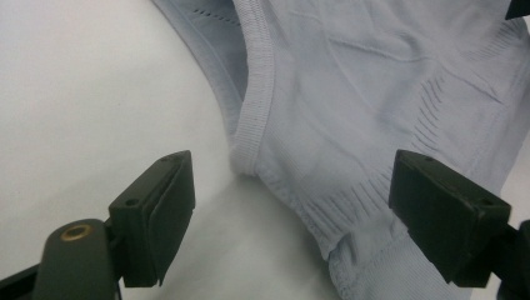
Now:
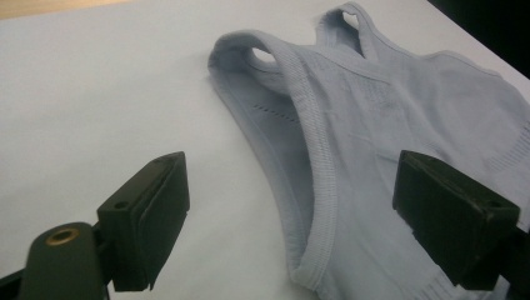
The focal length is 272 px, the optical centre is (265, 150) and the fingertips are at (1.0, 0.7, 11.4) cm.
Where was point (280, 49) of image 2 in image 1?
out of view
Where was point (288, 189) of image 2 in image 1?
[232, 90]
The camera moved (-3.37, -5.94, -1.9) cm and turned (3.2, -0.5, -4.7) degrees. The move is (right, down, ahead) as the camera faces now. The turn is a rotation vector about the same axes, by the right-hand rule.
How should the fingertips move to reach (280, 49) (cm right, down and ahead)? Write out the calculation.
Match in image 1: out of view, so can't triangulate
Depth by eye ≈ 16.6 cm
Right of the camera = (x − centre x) × depth ÷ focal length = (280 − 265) × 16.6 ÷ 272 = 0.9 cm
Down from the camera = (y − centre y) × depth ÷ focal length = (49 − 150) × 16.6 ÷ 272 = -6.2 cm
Offset = (right, down, depth) − fingertips = (0.9, -6.2, 16.6) − (1.0, 0.7, 11.4) = (-0.1, -6.9, 5.2) cm
Between the fingers? no
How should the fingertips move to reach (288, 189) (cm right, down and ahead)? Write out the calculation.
Match in image 1: (232, 90)
Lens distortion: small
Without the rotation = (232, 90) rotated by (-3.2, 0.5, 4.7) degrees = (239, 103)
Parallax in y = 103 − 189 = -86 px
Pixels from centre = 103 − 150 = -47 px
Depth = (focal length × move down − pixels from centre × move ahead) ÷ parallax = (272 × (-5.94) − (-47) × (-1.9)) ÷ (-86) = (-1615.68 − 89.3) ÷ (-86) = -1704.98 ÷ (-86) = 19.8 cm
Right of the camera = (x − centre x) × depth ÷ focal length = (288 − 265) × 19.8 ÷ 272 = 1.7 cm
Down from the camera = (y − centre y) × depth ÷ focal length = (189 − 150) × 19.8 ÷ 272 = 2.8 cm
Offset = (right, down, depth) − fingertips = (1.7, 2.8, 19.8) − (1.0, 0.7, 11.4) = (0.7, 2.1, 8.4) cm
Between the fingers? no
